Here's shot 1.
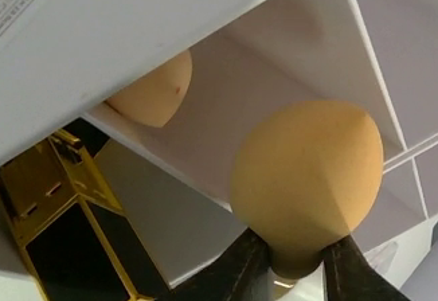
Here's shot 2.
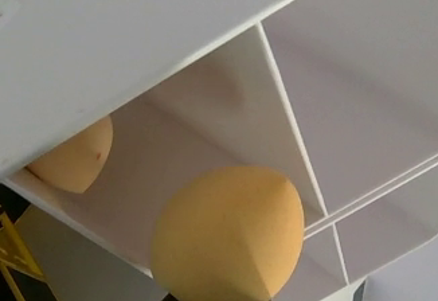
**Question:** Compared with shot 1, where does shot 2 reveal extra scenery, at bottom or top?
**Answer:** top

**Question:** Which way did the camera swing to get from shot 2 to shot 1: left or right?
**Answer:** left

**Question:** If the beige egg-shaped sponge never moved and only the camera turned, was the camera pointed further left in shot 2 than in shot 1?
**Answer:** no

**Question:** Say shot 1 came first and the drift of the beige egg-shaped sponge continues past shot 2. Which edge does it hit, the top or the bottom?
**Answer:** the bottom

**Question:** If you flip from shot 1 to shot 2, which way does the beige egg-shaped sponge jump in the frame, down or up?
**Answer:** down

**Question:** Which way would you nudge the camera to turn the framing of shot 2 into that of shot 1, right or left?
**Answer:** left

